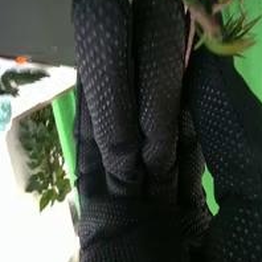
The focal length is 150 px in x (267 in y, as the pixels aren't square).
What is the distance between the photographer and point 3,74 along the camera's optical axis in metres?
0.20

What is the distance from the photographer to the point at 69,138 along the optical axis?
5.168 feet

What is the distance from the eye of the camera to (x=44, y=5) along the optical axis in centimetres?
12.6

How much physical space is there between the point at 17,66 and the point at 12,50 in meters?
0.04

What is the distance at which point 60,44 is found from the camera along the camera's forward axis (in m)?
0.19

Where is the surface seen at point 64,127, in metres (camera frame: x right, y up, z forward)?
(-0.678, 0.019, 1.557)

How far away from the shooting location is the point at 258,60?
0.99m

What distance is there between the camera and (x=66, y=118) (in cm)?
156.1

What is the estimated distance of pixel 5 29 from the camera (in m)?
0.14

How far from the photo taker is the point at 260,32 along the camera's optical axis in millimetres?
993

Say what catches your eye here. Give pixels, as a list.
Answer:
- spiky yellow-green sprig (229, 48)

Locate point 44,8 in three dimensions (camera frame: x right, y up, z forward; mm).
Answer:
(-73, 58, 129)
